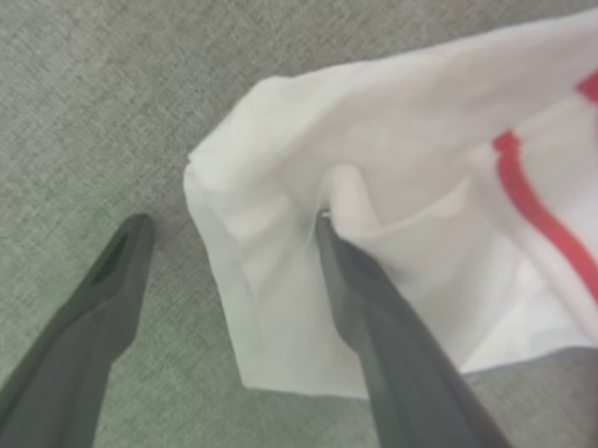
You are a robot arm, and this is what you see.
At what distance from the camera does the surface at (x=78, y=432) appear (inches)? Estimated at 2.5 in.
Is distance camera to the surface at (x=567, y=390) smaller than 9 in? yep
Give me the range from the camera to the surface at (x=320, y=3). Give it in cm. 7.8 cm from the camera.
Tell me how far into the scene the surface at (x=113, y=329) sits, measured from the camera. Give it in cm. I'd estimate 7.5 cm.
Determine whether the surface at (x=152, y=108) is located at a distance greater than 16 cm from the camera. nope
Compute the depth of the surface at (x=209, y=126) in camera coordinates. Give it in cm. Estimated at 8.3 cm.
